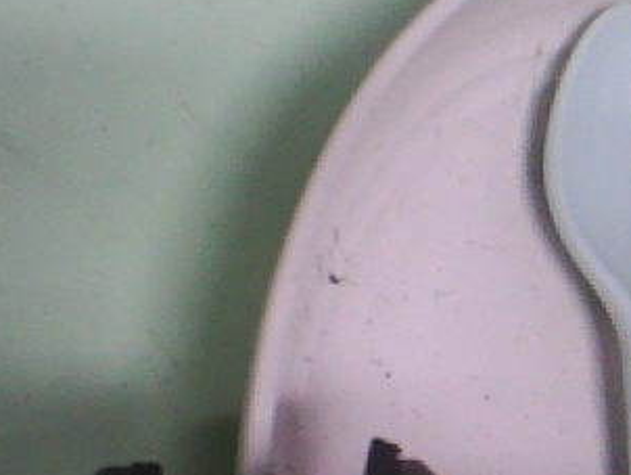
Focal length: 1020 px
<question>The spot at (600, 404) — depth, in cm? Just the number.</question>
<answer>17.5</answer>
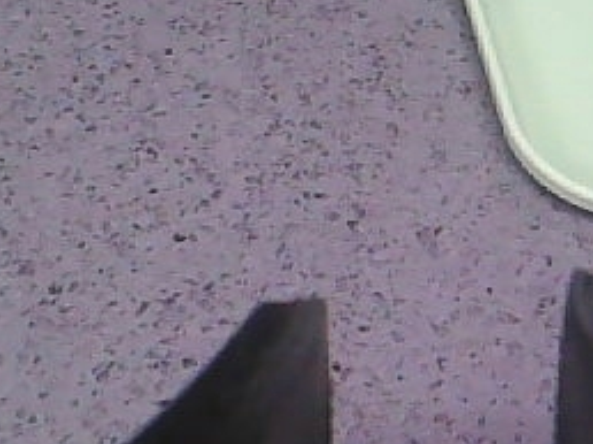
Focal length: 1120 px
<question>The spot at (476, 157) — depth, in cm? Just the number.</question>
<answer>31.2</answer>
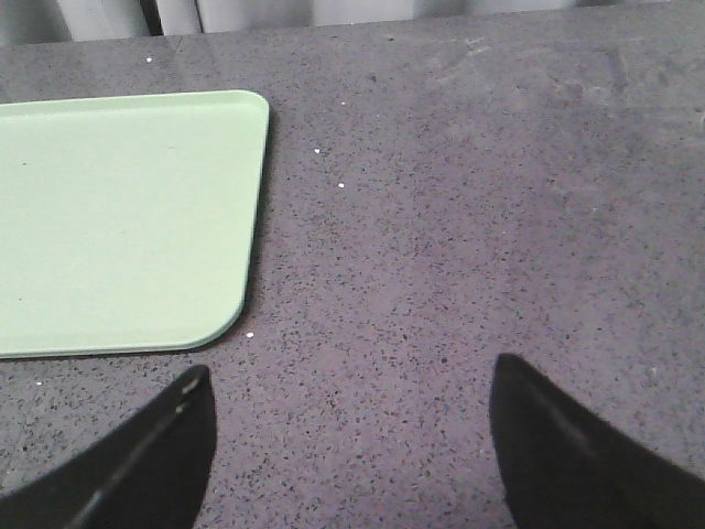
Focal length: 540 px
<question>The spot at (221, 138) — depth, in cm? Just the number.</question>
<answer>46.1</answer>
